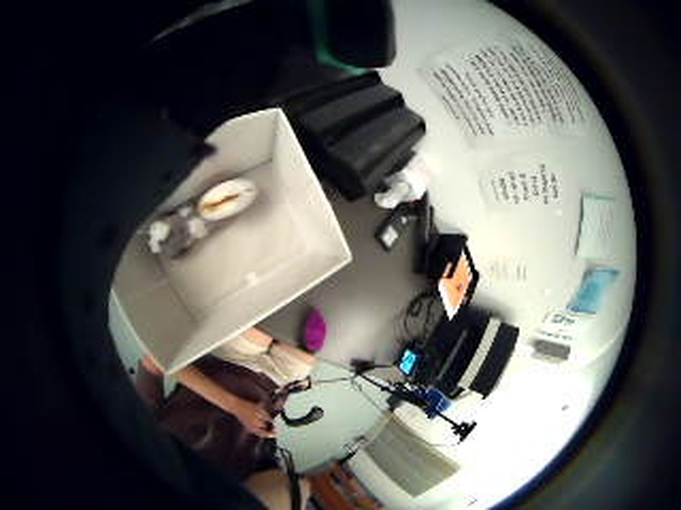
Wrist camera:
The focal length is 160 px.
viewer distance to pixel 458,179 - 0.472 metres
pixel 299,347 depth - 0.416 metres
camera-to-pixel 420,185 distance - 0.480 metres
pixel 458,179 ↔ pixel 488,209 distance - 0.166 metres
